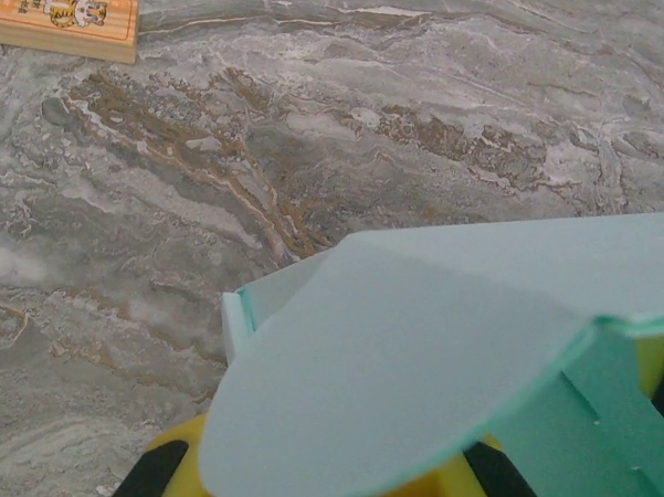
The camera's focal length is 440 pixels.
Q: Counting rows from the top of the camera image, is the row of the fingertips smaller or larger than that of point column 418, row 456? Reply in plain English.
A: The row number is smaller for the fingertips.
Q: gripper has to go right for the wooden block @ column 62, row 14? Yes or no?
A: no
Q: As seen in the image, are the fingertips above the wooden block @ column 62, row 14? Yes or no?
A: No.
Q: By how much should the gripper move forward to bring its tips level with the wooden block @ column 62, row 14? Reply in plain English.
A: Along the tool axis, the wooden block @ column 62, row 14 sits beyond the tool tip by 15.0 centimetres.
